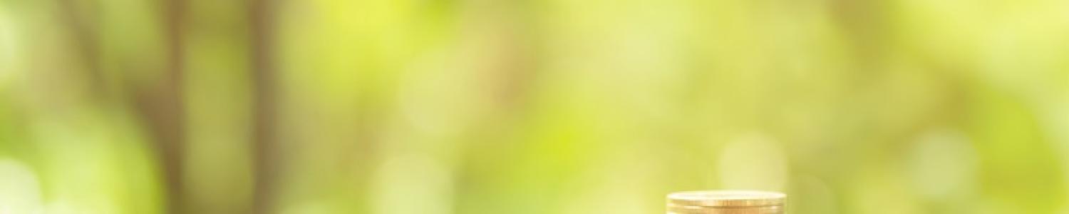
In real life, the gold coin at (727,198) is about 25 millimeters long.
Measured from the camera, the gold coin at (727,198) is 377 millimeters away.
